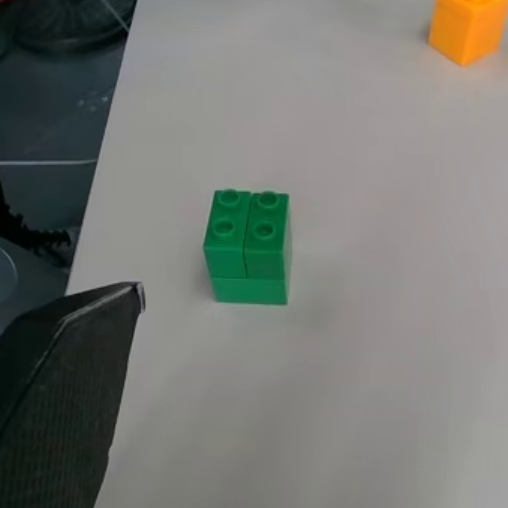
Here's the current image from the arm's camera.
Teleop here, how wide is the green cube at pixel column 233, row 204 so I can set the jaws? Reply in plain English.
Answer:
That'd be about 14 mm.
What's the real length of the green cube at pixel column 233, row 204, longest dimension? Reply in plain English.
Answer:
I'd say 34 mm.
